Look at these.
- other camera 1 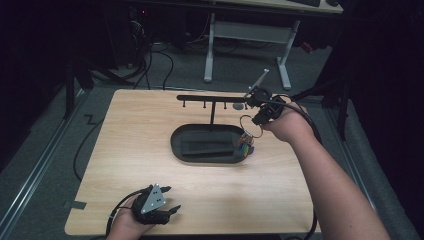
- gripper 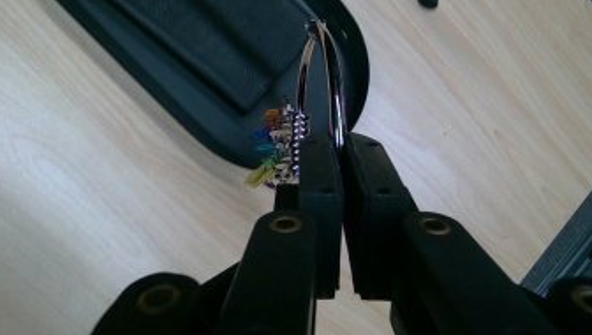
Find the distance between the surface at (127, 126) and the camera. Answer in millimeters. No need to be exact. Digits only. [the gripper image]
295
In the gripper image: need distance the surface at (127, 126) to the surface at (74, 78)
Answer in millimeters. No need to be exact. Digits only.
51
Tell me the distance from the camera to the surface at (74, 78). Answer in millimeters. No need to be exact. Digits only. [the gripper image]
286
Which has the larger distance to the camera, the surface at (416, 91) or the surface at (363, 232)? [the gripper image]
surface at (416, 91)
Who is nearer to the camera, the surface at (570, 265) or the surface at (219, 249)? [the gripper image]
surface at (219, 249)
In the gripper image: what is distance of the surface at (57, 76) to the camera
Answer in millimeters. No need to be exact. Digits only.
284
